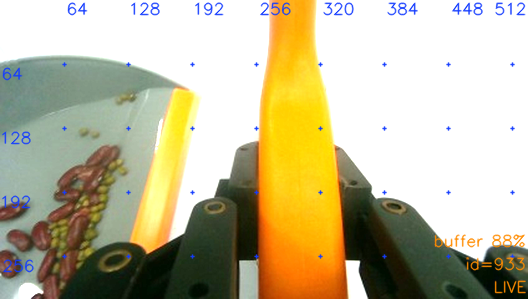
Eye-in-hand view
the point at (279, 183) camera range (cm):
8
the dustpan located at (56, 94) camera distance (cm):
17
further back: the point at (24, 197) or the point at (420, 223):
point at (24, 197)
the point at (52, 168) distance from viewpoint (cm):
16
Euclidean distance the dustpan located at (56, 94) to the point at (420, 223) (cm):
21
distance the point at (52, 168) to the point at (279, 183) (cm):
16
